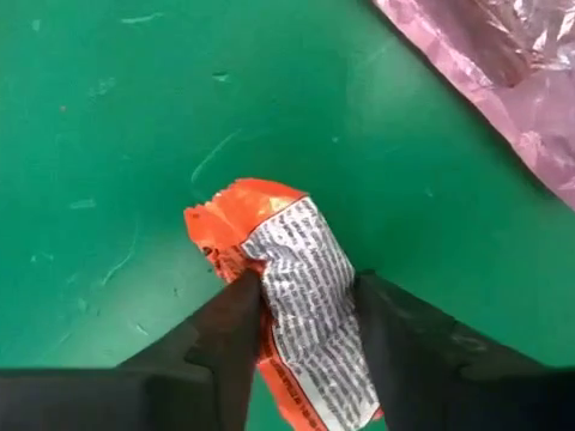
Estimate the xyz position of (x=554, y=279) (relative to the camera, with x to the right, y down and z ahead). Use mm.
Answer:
(76, 18, 112)

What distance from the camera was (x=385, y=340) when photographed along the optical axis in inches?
3.32

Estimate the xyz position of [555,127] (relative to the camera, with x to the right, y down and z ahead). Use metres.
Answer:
(0.065, -0.021, 0.096)

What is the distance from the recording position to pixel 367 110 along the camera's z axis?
0.324 feet

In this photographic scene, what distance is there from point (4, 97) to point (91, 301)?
0.210 feet

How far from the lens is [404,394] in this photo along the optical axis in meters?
0.076

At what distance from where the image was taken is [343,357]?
102 mm

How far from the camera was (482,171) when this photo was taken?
0.337 ft

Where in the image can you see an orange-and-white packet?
(294, 287)

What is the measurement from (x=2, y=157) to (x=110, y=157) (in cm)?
3.2

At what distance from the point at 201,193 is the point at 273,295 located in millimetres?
36

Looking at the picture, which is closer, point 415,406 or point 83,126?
point 415,406

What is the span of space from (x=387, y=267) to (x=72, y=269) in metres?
0.096

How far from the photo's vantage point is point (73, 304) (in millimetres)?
122

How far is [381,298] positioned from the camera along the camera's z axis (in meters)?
0.086

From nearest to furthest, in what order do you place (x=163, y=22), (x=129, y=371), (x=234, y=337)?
(x=129, y=371)
(x=234, y=337)
(x=163, y=22)

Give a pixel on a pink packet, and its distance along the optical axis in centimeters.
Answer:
[533,84], 9.2 centimeters

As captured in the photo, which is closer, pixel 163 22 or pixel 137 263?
pixel 163 22

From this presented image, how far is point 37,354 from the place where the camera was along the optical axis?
129mm
